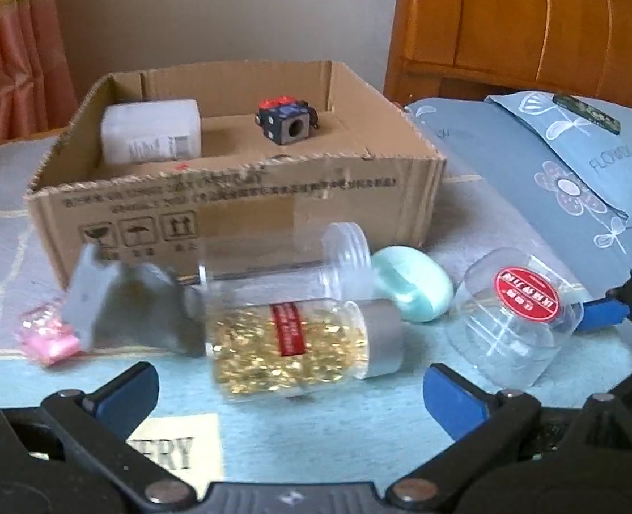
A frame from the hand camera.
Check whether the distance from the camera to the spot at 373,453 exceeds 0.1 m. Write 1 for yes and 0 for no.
1
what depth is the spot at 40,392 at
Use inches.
7.3
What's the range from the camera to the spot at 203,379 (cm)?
20.9
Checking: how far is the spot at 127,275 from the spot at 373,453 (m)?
0.141
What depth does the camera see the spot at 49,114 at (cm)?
61.5
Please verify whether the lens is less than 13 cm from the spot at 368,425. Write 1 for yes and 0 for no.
0
